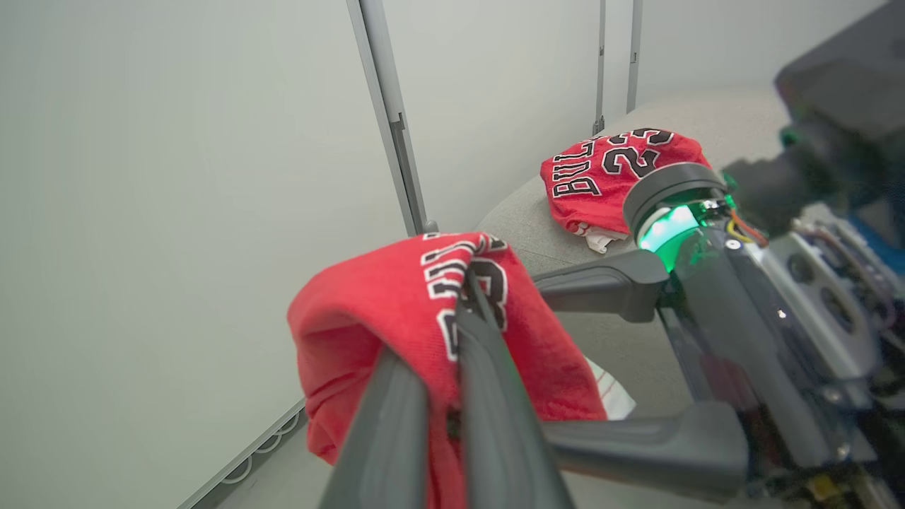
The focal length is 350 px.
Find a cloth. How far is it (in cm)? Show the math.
Location: (589, 175)
Edge pixels: (557, 222), (667, 131)
Size in pixels = √((667 − 557)² + (222 − 131)²) = 143 px
Actual size ≈ 17.7 cm
Depth = focal length × actual size / size in pixels = 350 × 17.7 / 143 = 43.3 cm
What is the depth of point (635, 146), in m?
0.44
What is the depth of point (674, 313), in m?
0.12
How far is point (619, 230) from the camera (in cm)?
42.0
